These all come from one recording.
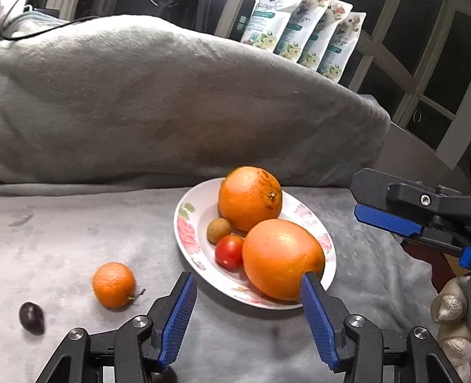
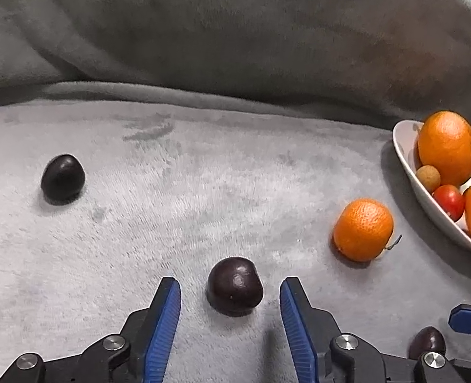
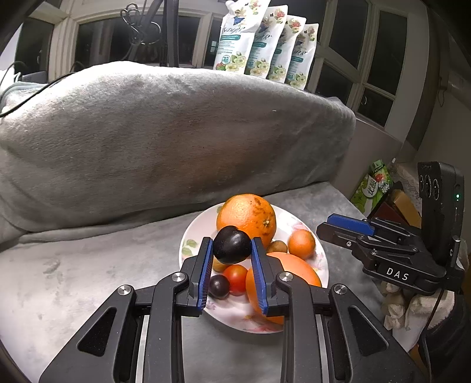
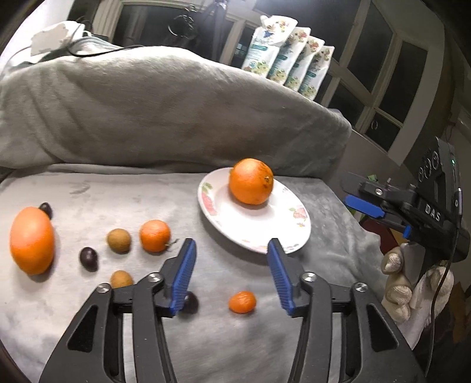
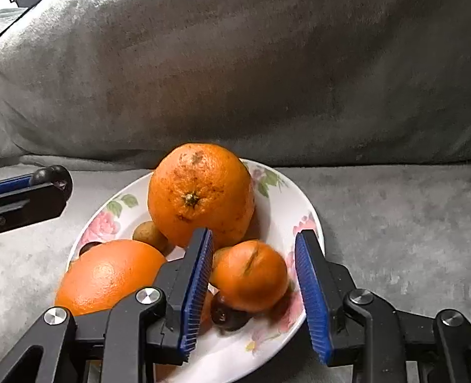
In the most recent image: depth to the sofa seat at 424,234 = 18.2 cm
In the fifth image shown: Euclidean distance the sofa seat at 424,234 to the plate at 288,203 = 9.8 cm
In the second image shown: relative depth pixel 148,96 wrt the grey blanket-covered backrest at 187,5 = 4.8 cm
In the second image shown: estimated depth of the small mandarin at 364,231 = 14.8 cm
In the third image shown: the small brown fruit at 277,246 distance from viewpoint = 21.0 cm
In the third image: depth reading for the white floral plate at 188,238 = 19.7 cm
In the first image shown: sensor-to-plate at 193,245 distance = 20.5 cm
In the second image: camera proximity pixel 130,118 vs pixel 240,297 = Pixel 240,297
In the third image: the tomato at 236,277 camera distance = 17.0 cm
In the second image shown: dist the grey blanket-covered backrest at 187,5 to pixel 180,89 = 7.7 cm
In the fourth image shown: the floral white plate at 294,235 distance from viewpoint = 25.3 cm
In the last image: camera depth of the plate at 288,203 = 20.4 cm
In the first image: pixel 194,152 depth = 27.2 cm
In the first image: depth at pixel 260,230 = 18.4 cm
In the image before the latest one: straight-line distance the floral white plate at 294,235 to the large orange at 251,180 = 10.5 cm
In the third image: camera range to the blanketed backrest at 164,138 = 16.8 cm
